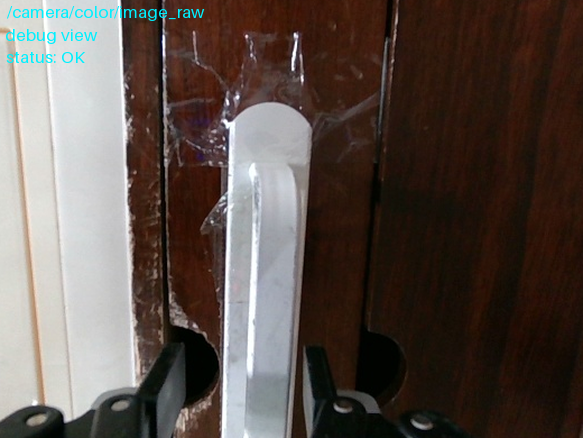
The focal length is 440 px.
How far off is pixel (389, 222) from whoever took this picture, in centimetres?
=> About 18 centimeters from the camera.
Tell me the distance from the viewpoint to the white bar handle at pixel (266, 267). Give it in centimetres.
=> Close to 14 centimeters.
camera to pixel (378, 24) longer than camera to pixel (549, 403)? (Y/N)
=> N
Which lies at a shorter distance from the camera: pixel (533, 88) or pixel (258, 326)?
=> Pixel (258, 326) is closer.
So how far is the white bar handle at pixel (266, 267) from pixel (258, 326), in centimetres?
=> 2 centimeters
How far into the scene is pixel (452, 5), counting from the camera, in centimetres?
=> That's 15 centimeters.
